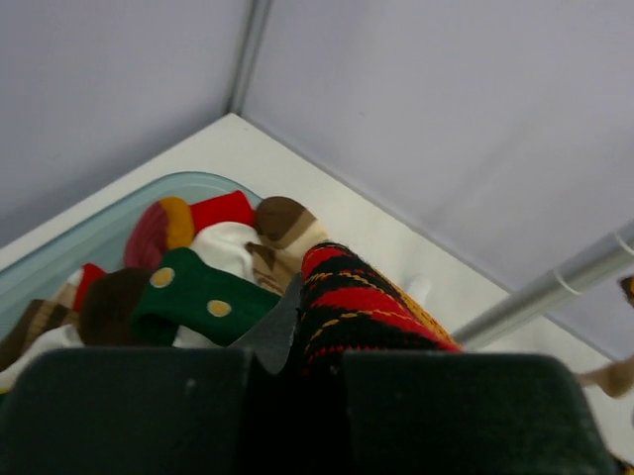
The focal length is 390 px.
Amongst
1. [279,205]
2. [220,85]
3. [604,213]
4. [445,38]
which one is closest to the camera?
[279,205]

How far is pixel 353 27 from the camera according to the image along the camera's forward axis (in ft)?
1.756

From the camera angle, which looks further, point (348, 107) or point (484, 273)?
point (484, 273)

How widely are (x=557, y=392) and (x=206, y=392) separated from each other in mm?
30

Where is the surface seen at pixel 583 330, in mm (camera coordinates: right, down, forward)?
(448, 152, 648)

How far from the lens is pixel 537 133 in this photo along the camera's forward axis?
516 millimetres

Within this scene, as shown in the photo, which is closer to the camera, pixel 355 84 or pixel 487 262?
pixel 355 84

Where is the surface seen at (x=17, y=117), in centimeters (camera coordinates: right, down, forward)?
(-27.3, -11.1, 34.9)

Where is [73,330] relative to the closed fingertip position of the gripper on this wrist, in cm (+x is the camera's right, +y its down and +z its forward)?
(-17.5, 4.8, 13.2)

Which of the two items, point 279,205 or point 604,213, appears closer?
point 279,205

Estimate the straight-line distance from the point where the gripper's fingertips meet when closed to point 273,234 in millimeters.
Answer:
255

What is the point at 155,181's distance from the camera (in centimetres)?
38.7

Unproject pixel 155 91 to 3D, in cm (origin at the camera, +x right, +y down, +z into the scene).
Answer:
(-20.8, -18.9, 49.3)

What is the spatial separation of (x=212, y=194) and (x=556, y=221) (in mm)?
491

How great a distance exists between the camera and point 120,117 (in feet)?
1.534

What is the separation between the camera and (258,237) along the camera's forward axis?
0.410 meters

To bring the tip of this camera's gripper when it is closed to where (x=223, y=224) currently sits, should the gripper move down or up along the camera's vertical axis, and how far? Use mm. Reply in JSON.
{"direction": "up", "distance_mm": 34}

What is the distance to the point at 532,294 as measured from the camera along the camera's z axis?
0.882 ft

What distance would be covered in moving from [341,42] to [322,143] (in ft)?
0.538

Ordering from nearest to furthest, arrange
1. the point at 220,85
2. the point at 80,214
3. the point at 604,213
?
the point at 80,214 → the point at 604,213 → the point at 220,85

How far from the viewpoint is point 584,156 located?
50.8 cm

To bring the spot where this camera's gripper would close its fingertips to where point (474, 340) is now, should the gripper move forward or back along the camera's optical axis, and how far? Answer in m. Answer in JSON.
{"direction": "forward", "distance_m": 0.165}

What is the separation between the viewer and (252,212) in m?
0.414

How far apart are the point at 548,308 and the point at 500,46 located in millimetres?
362

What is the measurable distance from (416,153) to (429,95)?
91mm

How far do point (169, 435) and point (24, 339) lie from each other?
34.4 centimetres

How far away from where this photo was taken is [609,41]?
43.2 centimetres
